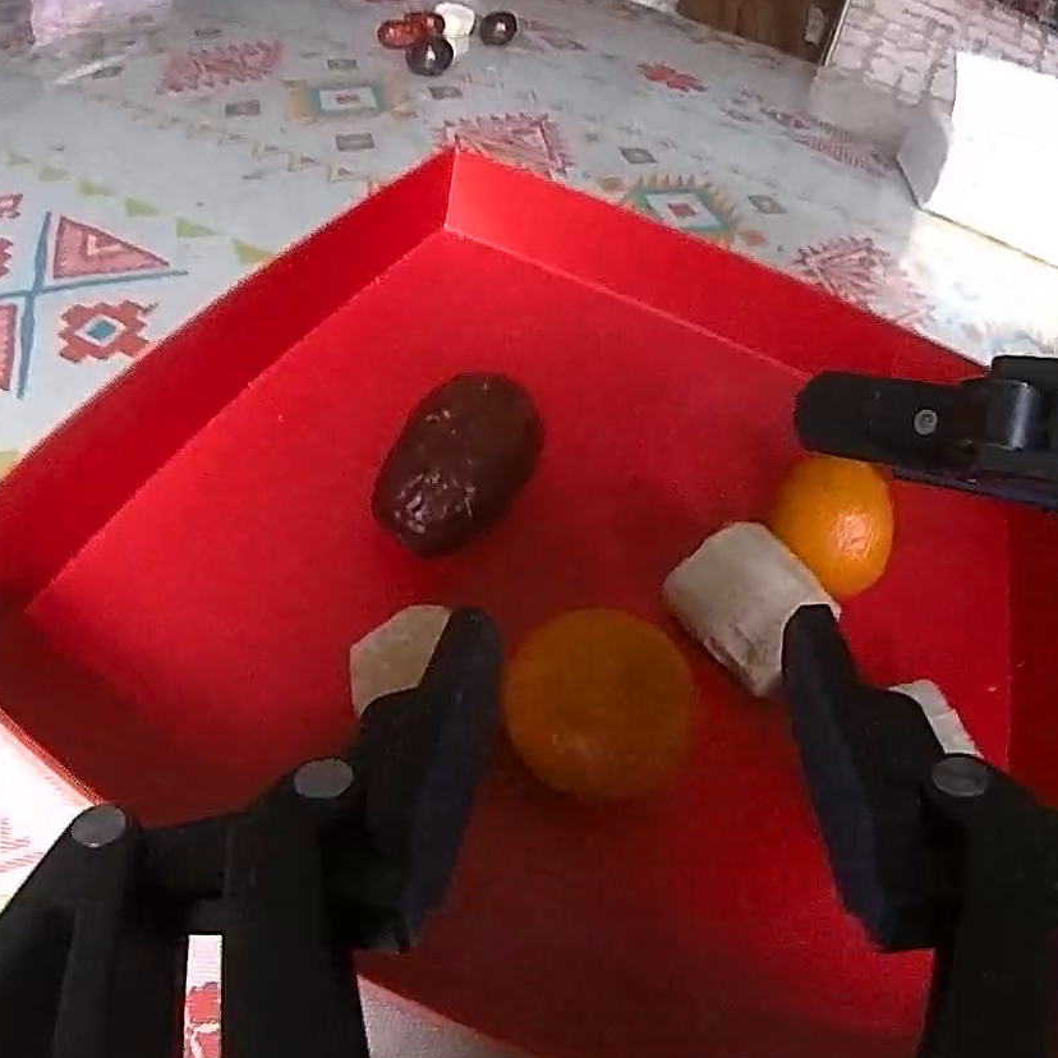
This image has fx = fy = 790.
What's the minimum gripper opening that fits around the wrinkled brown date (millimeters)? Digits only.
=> 31
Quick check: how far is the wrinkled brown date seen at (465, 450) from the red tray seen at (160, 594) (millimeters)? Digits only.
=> 79
